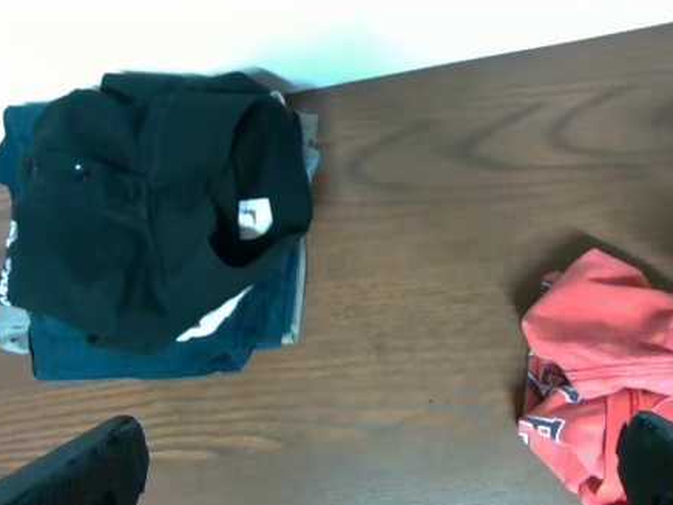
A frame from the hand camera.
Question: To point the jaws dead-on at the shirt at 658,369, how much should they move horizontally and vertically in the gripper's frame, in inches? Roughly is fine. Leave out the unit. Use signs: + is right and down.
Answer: (7, 5)

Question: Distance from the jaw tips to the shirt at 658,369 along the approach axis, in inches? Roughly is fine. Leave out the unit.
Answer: 8

